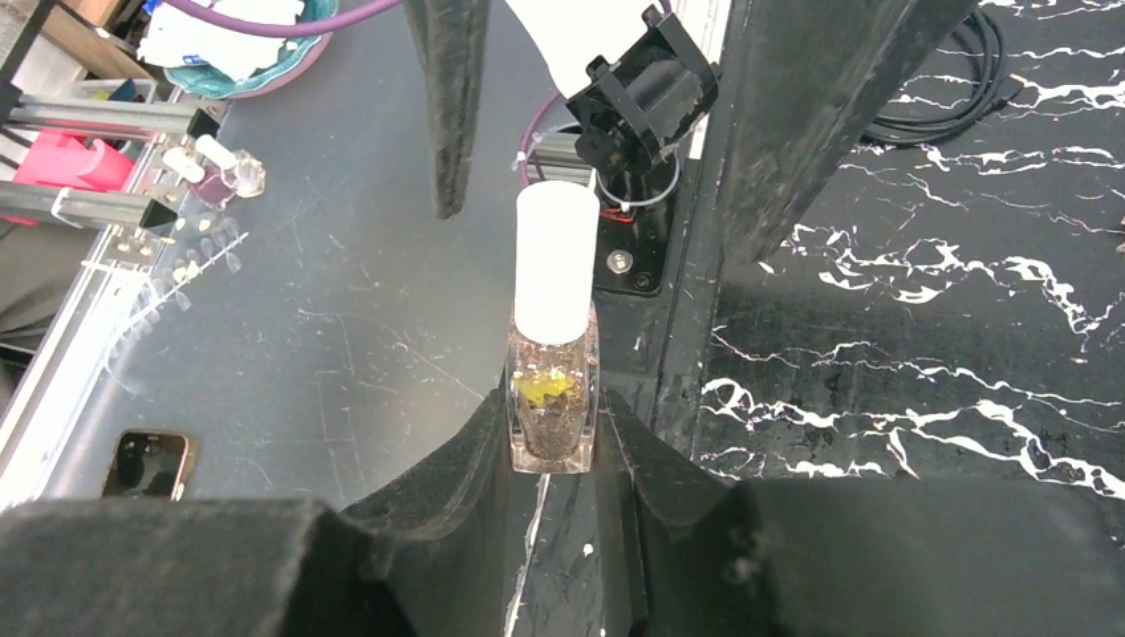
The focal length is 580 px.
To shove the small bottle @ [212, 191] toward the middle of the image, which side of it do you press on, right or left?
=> Left.
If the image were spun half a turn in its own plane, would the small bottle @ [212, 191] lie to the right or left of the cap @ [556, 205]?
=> Right.
